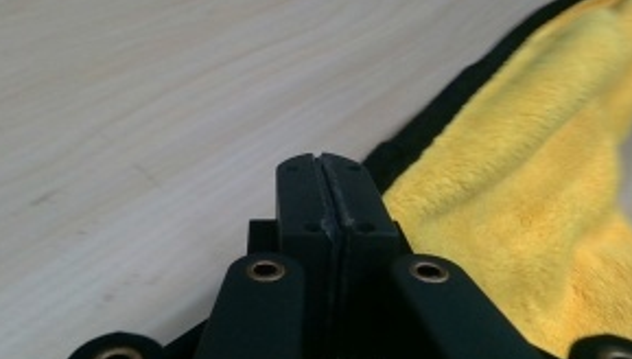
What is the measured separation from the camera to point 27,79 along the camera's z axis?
24.8 cm

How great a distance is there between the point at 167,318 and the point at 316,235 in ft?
0.43

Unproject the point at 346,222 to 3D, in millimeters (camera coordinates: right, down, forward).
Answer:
(5, 7, 83)

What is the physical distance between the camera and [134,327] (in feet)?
0.59

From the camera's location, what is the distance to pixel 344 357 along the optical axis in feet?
0.27

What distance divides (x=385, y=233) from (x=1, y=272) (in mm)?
172

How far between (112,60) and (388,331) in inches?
10.17

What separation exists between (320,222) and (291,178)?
18mm

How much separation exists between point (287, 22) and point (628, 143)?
0.25 m

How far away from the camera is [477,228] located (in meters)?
0.20

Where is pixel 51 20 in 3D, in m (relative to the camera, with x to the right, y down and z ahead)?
(-0.169, -0.101, 0.285)

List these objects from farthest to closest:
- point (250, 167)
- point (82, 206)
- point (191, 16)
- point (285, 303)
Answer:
point (191, 16) → point (250, 167) → point (82, 206) → point (285, 303)

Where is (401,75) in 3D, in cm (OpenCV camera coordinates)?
(5.8, -7.2, 33.3)

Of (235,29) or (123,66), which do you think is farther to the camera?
(235,29)

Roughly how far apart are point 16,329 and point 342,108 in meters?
0.20

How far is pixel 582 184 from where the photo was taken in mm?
217

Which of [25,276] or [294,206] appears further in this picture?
[25,276]

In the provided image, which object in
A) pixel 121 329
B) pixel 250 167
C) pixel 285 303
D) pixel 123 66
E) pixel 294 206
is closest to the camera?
pixel 285 303

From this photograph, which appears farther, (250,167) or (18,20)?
(18,20)

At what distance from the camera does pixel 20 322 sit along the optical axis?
170 millimetres

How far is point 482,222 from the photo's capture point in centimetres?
19.7

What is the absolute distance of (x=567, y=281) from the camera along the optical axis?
199mm

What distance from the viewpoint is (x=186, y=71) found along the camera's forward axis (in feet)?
0.93
